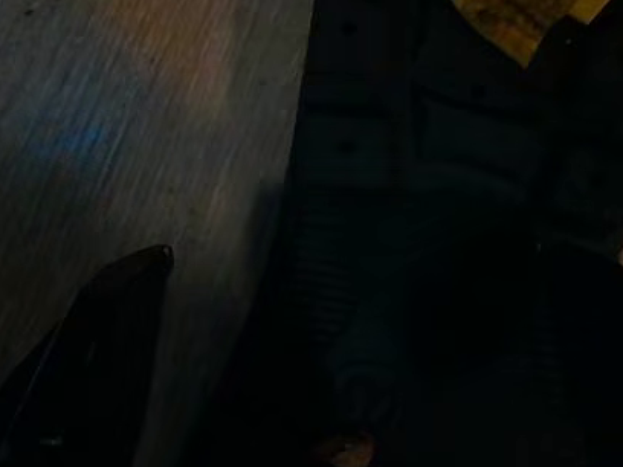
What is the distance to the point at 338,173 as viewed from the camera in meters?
0.136

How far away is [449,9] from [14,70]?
0.342ft

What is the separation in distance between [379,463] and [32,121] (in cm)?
10.8

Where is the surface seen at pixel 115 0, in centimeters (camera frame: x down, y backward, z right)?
(-5.7, -14.9, -4.8)

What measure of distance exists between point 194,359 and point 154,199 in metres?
0.037

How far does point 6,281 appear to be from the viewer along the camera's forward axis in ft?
0.463

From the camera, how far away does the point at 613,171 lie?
13.5cm

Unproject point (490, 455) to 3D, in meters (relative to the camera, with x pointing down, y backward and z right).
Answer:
(0.041, -0.121, 0.033)

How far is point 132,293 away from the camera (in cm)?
8.9

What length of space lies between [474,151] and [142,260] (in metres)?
0.075

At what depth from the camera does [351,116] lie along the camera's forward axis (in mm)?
136

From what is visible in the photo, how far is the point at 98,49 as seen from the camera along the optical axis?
14.8cm

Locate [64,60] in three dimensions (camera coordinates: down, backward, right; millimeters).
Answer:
(-42, -148, -60)

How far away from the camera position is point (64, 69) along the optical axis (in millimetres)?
148

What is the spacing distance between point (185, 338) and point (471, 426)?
6.2 centimetres

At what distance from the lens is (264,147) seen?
14.2cm

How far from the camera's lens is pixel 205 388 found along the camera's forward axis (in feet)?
0.455

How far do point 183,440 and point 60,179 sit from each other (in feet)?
0.212
